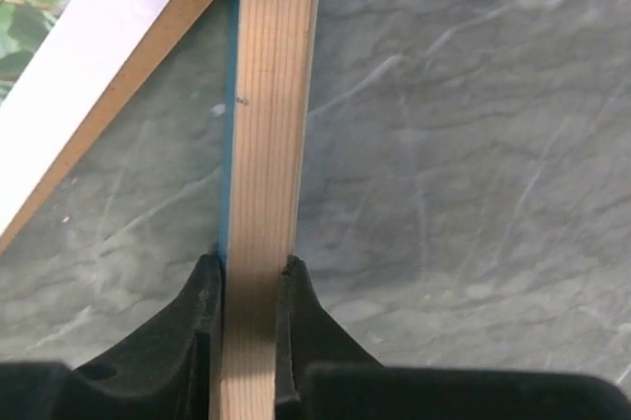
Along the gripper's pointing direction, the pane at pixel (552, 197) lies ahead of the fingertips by 3 cm.
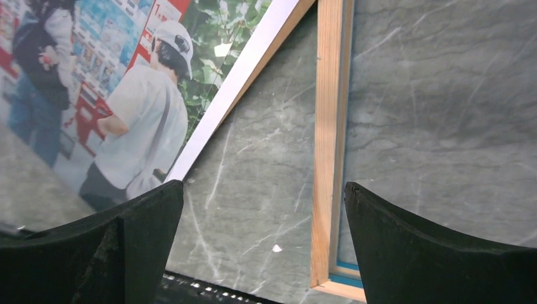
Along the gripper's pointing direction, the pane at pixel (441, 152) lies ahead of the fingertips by 4 cm.
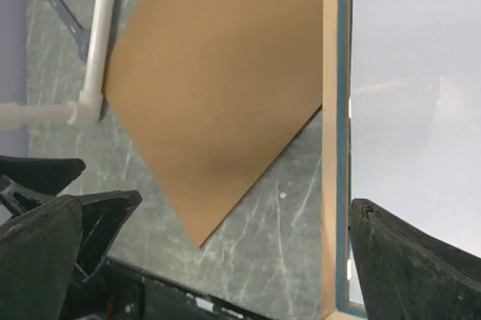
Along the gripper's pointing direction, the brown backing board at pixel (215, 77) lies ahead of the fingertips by 32 cm.
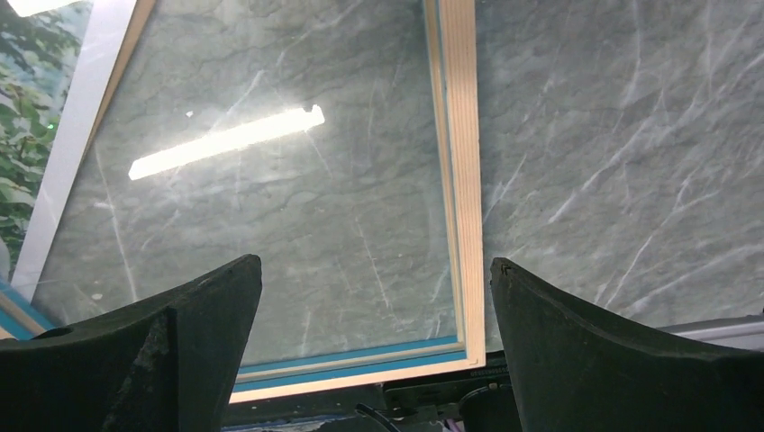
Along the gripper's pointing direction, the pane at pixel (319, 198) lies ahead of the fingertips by 8 cm.
